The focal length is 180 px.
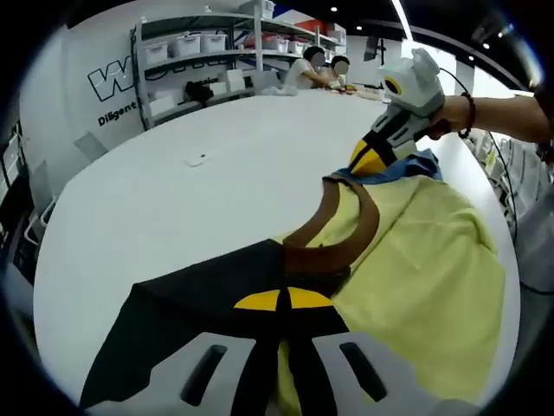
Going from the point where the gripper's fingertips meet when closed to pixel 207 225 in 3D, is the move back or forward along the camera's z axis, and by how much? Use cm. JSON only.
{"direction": "forward", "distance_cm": 5.0}

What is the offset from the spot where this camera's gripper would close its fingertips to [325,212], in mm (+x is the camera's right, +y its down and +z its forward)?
(45, -46, 49)

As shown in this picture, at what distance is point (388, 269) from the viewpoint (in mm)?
129

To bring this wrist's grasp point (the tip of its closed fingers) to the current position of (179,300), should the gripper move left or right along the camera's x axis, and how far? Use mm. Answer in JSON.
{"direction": "left", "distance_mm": 67}

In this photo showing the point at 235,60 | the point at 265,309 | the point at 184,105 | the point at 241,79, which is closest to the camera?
the point at 265,309

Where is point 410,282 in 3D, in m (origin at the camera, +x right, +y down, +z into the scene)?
(0.108, 0.062, 0.116)

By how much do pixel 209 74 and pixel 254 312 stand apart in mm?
2962

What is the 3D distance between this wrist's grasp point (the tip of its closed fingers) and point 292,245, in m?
0.028

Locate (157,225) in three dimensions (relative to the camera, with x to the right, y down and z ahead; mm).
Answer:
(-142, 21, 175)

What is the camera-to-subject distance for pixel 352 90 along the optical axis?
129.2 cm

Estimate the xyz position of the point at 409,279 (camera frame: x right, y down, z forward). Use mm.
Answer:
(107, 60, 118)

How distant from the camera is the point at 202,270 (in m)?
0.120

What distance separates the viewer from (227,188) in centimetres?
22.2

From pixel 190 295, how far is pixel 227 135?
0.361m

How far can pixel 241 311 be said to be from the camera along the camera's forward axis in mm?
80

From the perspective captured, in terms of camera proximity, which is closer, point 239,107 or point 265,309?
point 265,309

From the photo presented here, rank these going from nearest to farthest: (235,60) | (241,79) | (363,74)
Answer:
(363,74) < (241,79) < (235,60)

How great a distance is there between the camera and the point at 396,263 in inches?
5.18

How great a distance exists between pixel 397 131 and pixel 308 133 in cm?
20.8

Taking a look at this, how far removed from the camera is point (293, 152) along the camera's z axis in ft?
0.957

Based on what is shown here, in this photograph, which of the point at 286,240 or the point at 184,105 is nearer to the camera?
the point at 286,240

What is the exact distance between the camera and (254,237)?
16.2cm

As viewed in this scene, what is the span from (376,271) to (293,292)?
0.075m

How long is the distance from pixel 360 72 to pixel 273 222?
99.88 inches

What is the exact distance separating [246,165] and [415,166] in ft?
0.916

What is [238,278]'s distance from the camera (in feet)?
0.391

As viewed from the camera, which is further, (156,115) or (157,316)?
(156,115)
